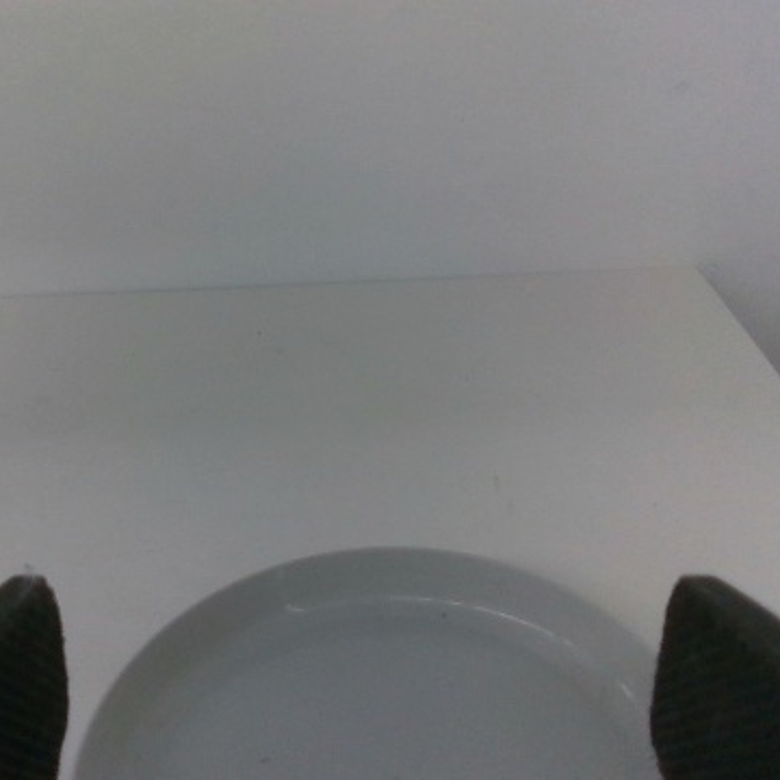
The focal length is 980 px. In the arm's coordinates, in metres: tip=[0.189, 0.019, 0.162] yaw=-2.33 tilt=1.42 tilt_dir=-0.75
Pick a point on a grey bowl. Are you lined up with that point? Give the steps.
Grey bowl: at (360, 672)
Spot straight below the gripper: below the picture
Error right in the picture ≈ 0.006 m
Error up in the picture ≈ 0.163 m
Picture right, in the arm's axes = (cos(yaw), sin(yaw)) = (cos(-2.33), sin(-2.33)) = (-0.688, -0.725)
Picture up, in the arm's axes = (-sin(yaw), cos(yaw)) = (0.725, -0.688)
Move = error right * picture right + error up * picture up = 0.006 * (-0.688, -0.725) + 0.163 * (0.725, -0.688) = (0.114, -0.116) m
New position = tip + move = (0.189, 0.019) + (0.114, -0.116) = (0.303, -0.097) m
Length of the move = sqrt(0.114^2 + (-0.116)^2) = 0.163 m
Lined up (within 0.02 m)? 0.163 >= 0.02, so no
